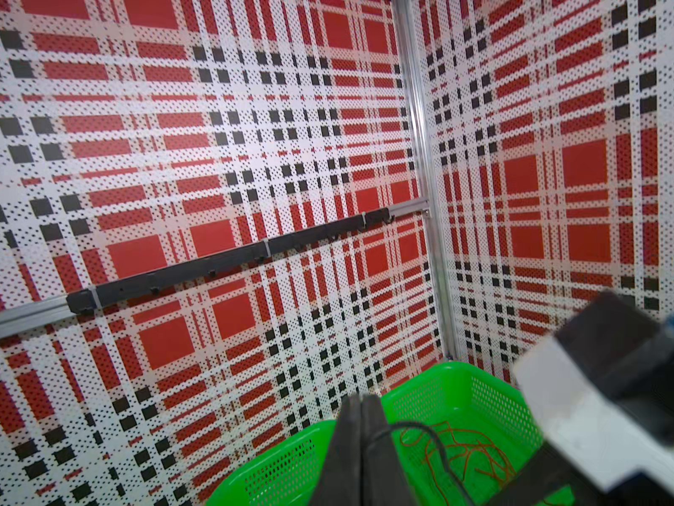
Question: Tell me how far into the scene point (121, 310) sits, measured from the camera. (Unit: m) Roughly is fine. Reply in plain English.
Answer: Looks like 0.49 m.

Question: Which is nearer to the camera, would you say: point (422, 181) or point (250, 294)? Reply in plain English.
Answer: Point (250, 294) is in front.

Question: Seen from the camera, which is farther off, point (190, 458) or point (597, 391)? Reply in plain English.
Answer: My answer is point (190, 458).

